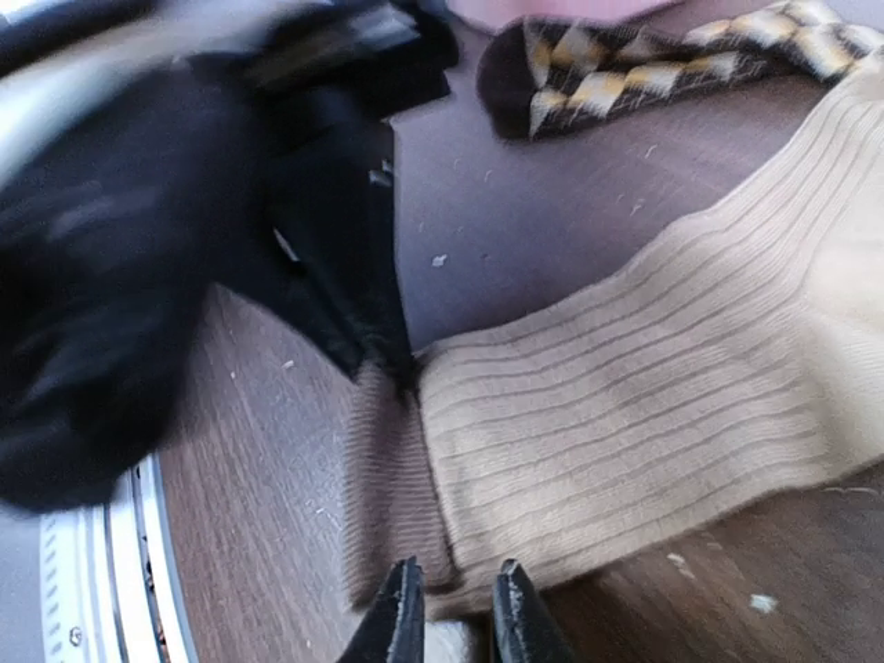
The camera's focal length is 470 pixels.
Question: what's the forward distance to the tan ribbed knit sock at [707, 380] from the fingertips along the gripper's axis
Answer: 0.032 metres

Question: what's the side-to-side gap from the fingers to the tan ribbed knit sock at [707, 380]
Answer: right 0.065 metres

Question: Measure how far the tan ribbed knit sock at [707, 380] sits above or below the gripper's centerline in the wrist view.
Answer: up 0.031 metres

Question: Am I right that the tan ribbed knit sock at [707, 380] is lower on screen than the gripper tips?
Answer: no

